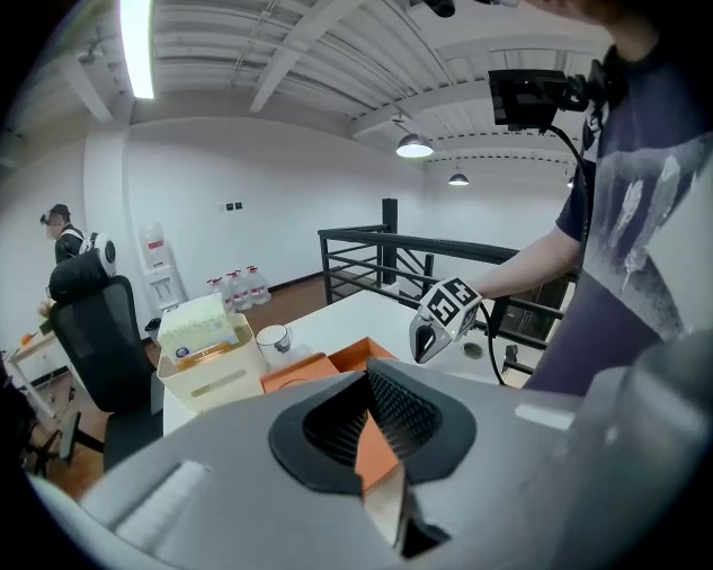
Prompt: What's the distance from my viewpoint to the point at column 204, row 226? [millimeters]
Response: Its depth is about 1777 millimeters.

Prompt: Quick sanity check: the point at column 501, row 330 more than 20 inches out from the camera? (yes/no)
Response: yes

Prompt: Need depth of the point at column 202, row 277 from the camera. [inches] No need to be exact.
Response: Roughly 74 inches.

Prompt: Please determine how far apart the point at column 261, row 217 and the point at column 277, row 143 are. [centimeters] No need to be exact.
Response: My estimate is 123 centimeters.

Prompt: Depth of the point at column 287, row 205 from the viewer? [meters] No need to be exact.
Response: 2.43 meters or so.

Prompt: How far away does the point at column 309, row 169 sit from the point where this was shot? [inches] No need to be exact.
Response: Approximately 97 inches.

